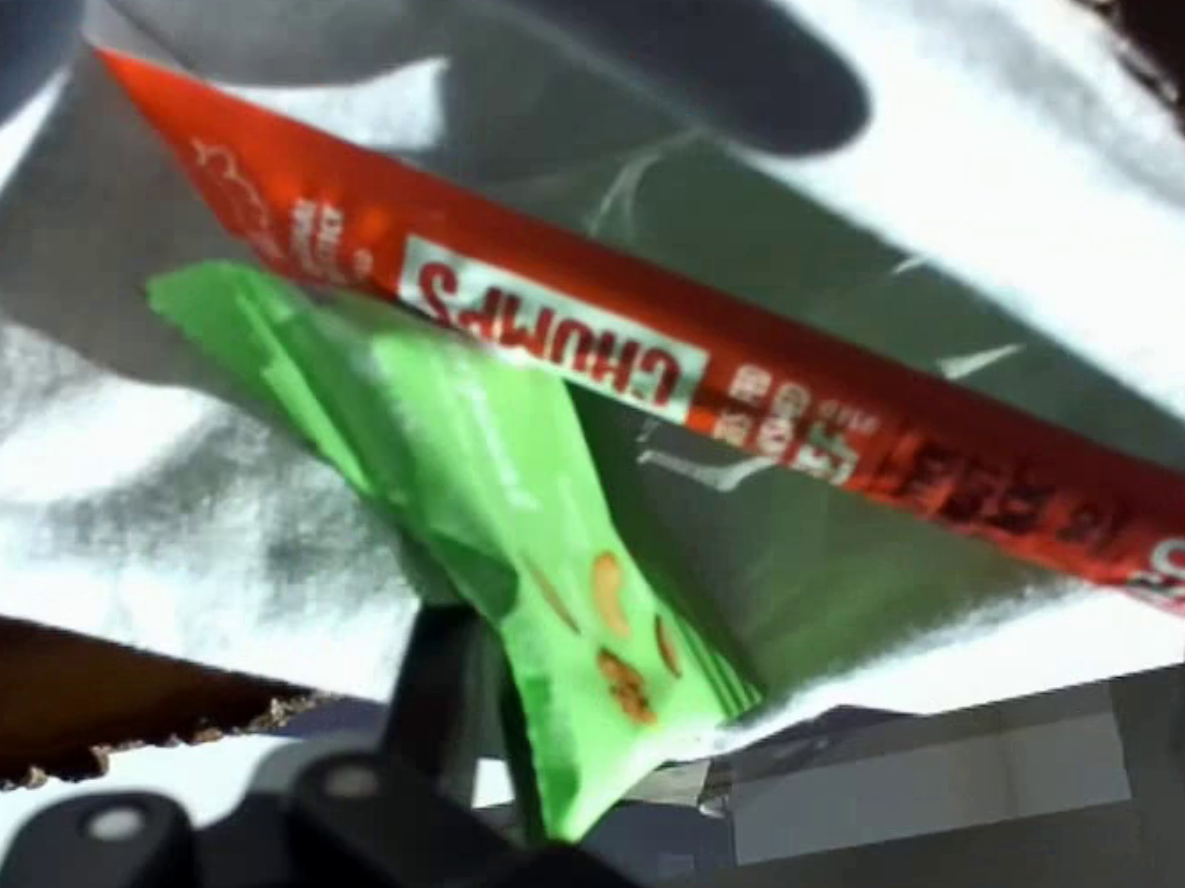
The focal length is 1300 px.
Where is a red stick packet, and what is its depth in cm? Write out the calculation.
Pixel: (354, 222)
Endpoints: (865, 496), (913, 370)
Span in the image = √((913 - 865)² + (496 - 370)²) = 135 px
Real span ≈ 1.7 cm
Distance = focal length · real span / span in the image = 1300 · 1.7 / 135 = 16.4 cm
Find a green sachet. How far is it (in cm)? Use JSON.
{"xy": [441, 423], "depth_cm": 17.1}
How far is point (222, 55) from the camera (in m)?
0.177
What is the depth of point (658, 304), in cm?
15.6
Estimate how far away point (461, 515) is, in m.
0.174
